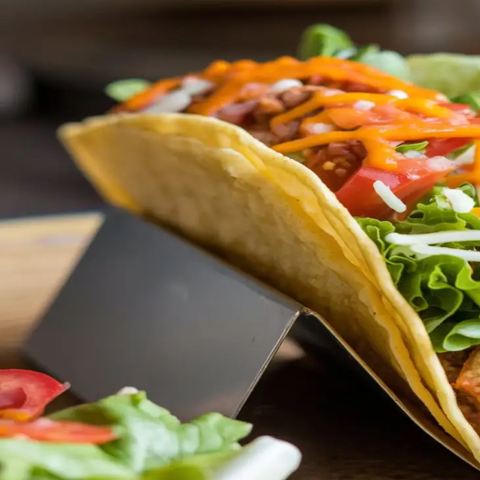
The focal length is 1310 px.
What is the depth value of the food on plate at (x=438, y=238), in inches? roughly 9.2 in
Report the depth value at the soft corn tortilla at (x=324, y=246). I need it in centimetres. roughly 24.1 cm
